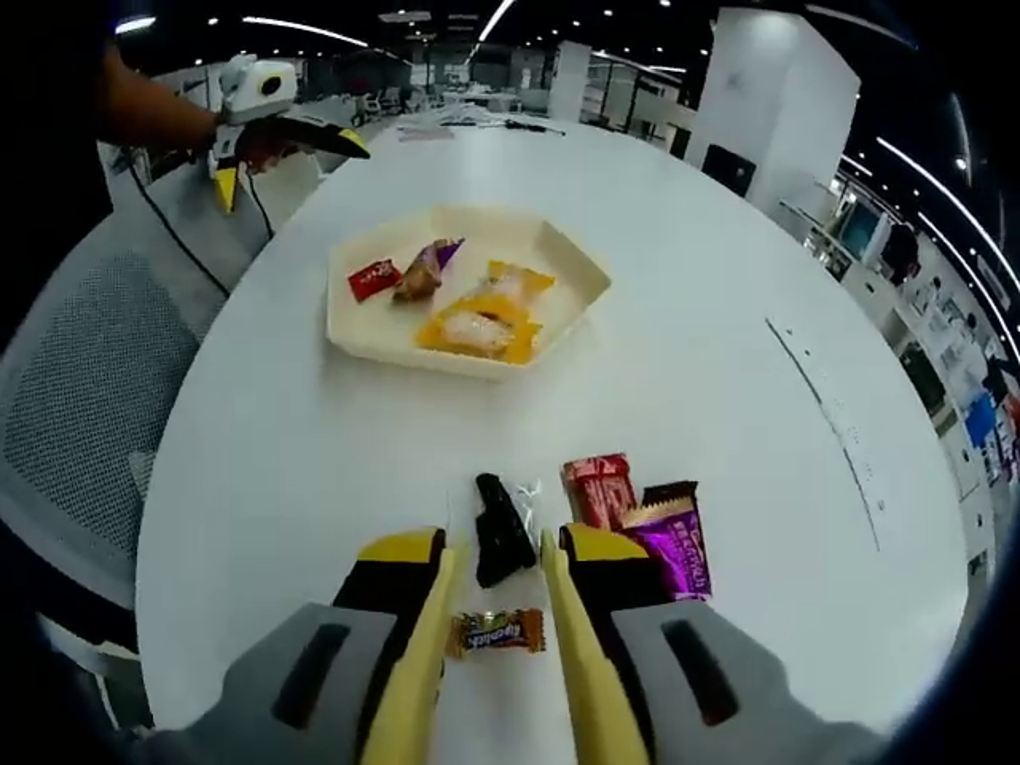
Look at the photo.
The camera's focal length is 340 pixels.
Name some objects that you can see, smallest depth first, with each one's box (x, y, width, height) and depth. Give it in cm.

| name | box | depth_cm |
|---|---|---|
| brown candy bar | [446, 609, 99, 49] | 11.1 |
| purple candy packet | [623, 502, 89, 97] | 12.4 |
| brown candy bar | [642, 480, 56, 25] | 15.0 |
| red candy packet | [563, 453, 73, 78] | 15.5 |
| cream hexagonal tray | [327, 206, 283, 173] | 22.0 |
| red candy packet | [347, 260, 55, 43] | 23.7 |

